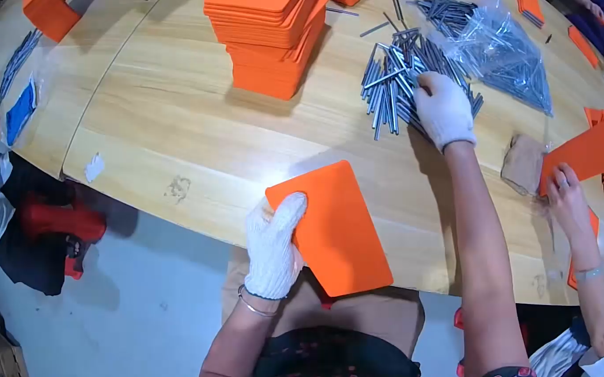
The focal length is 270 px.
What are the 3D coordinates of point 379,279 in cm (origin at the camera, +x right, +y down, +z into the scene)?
(10.3, 12.5, 34.7)

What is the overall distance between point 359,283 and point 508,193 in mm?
322

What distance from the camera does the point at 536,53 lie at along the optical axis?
1.437 ft

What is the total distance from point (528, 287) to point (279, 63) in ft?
1.884

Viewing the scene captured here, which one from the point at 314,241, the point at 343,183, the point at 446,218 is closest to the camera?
the point at 343,183

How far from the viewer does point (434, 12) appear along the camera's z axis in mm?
467

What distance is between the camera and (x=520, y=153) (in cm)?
38.7

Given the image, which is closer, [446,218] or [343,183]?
[343,183]

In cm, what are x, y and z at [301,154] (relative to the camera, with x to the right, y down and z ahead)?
(-0.2, -4.8, 39.2)

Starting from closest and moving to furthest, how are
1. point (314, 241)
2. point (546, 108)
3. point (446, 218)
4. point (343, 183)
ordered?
point (343, 183) → point (314, 241) → point (446, 218) → point (546, 108)

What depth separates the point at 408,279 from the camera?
36.0 cm

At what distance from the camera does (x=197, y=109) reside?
398 mm

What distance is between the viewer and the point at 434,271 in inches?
14.19

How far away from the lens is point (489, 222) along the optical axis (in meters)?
0.286

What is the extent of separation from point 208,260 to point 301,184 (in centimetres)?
85.0

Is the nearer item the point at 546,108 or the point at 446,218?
the point at 446,218

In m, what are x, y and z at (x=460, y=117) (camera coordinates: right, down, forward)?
(0.209, -0.096, 0.313)

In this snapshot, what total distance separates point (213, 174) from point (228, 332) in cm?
22.3

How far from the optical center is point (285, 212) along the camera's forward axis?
0.288m

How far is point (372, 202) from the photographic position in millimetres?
386

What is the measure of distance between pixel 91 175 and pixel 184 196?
0.203 metres

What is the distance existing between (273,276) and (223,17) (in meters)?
0.299
